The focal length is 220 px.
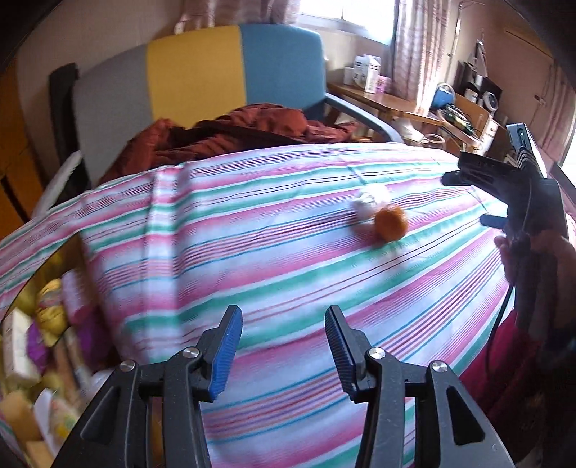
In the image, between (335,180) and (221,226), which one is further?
(335,180)

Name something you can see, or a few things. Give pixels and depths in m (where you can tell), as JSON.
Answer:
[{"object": "rust-red cloth", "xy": [223, 133], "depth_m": 0.462}, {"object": "white ball", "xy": [370, 201], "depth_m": 0.277}, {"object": "gold tray", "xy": [31, 290]}]

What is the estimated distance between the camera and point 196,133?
461 millimetres

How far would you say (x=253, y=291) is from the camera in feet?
0.723

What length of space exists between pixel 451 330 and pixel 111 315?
39.3cm

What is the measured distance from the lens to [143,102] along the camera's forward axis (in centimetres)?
58.1

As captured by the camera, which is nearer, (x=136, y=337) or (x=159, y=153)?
(x=136, y=337)

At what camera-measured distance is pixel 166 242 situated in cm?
26.2

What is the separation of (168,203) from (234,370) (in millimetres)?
266

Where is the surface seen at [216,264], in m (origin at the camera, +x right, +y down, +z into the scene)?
(-0.073, 0.014, 0.237)

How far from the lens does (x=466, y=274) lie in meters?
0.246

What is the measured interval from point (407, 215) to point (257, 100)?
0.775 meters

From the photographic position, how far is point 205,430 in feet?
0.443

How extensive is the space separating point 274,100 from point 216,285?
0.869 m

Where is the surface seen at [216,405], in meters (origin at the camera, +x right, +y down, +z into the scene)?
(-0.056, 0.130, 0.149)

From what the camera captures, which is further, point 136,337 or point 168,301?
point 168,301

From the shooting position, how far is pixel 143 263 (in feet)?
0.759

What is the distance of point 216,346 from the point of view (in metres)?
0.084
